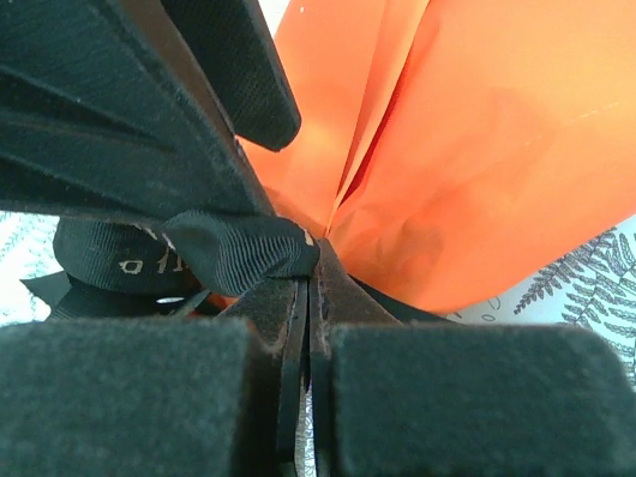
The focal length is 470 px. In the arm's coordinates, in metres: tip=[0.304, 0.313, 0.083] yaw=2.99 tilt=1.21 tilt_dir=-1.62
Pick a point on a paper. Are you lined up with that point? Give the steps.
Paper: at (507, 118)
Going straight down, the gripper lands at: (311, 248)
Error right in the picture: about 0.065 m
Error up in the picture: about 0.042 m
Picture right, in the arm's axes = (cos(yaw), sin(yaw)) = (cos(2.99), sin(2.99)) = (-0.989, 0.151)
Picture up, in the arm's axes = (-sin(yaw), cos(yaw)) = (-0.151, -0.989)
Move = error right * picture right + error up * picture up = 0.065 * (-0.989, 0.151) + 0.042 * (-0.151, -0.989) = (-0.071, -0.032) m
Target = tip + move = (0.304, 0.313) + (-0.071, -0.032) = (0.233, 0.281) m
Distance to move = sqrt((-0.071)^2 + (-0.032)^2) = 0.078 m
Lined up (within 0.02 m)? 0.078 >= 0.02, so no
